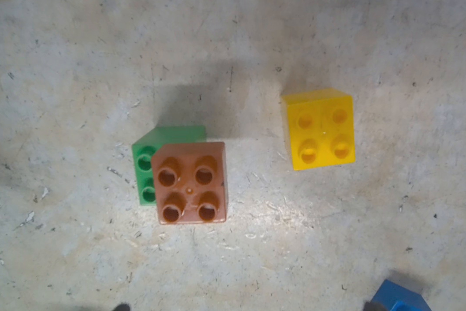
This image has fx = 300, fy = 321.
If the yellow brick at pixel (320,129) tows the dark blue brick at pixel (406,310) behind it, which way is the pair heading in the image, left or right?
left

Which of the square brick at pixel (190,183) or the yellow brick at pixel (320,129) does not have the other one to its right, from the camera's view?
the yellow brick

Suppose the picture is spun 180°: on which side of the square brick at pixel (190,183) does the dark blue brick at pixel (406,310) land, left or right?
left

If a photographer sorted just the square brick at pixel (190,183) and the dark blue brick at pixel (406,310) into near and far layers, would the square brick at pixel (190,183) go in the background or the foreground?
the foreground

